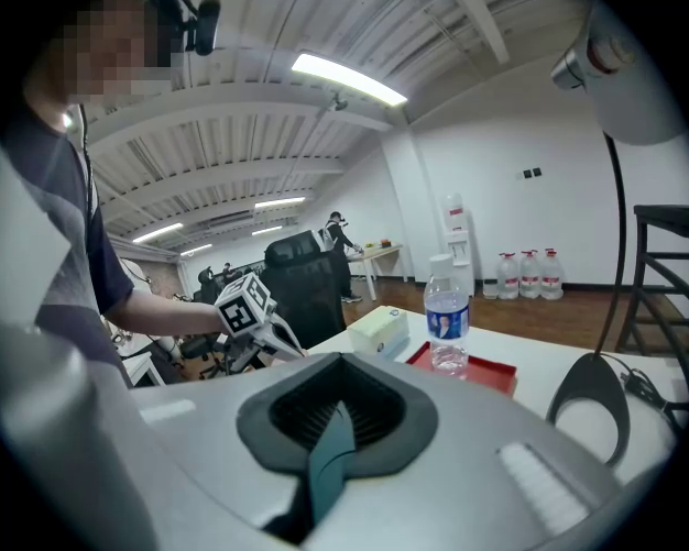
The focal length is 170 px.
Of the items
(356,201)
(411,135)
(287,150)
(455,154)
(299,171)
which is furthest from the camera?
(356,201)

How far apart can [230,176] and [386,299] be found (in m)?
3.40

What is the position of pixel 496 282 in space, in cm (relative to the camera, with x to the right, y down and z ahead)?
(184.2, 8.9, 158.9)

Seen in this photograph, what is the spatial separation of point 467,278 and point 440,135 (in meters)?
2.00

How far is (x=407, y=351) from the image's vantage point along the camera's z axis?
14.32 inches

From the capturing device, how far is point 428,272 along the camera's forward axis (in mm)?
2524

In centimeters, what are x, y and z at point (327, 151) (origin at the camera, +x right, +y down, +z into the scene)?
(-34.5, -253.2, 288.1)

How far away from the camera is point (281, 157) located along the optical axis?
2673 mm

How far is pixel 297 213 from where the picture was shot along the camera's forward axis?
492.3 centimetres

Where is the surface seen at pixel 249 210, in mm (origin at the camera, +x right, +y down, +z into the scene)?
(-2742, -1863, 4191)

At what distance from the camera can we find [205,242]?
13.358 feet

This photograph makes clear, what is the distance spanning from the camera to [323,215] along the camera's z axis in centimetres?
459.0

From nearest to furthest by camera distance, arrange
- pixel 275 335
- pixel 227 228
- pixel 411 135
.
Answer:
1. pixel 275 335
2. pixel 411 135
3. pixel 227 228

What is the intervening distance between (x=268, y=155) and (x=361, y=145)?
1.83m

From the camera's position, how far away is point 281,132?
78.11 inches

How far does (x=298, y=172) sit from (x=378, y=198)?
1658mm

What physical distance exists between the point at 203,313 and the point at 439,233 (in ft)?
8.80

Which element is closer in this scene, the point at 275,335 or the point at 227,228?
the point at 275,335

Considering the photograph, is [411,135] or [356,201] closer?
[411,135]

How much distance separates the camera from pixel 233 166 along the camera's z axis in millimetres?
2256

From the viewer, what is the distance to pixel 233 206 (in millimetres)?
3605

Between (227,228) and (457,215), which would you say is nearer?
(457,215)

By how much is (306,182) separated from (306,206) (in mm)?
939
